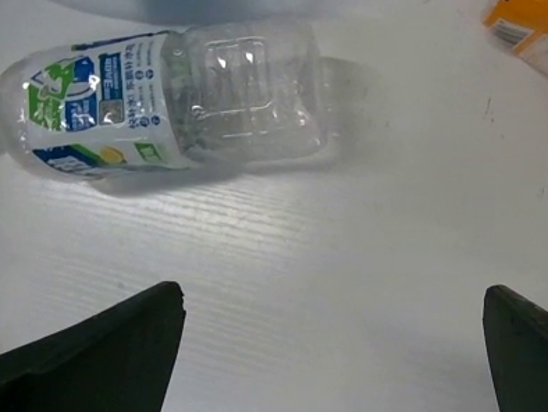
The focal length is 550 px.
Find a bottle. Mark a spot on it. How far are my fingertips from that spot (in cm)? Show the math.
Where the fingertips would meet: at (330, 296), depth ≈ 14.9 cm
Bottle: at (217, 93), depth ≈ 26.4 cm
Ahead = object depth − fingertip depth = 26.4 − 14.9 = 11.5 cm
Right of the fingertips ≈ -5.9 cm
Down from the fingertips ≈ -8.3 cm
Straight-line distance = √(ahead² + right² + down²) = √(11.5² + (-5.9)² + (-8.3)²) = 15.4 cm
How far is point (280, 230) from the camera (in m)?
0.309
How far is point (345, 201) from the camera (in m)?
0.307
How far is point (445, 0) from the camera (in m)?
0.311
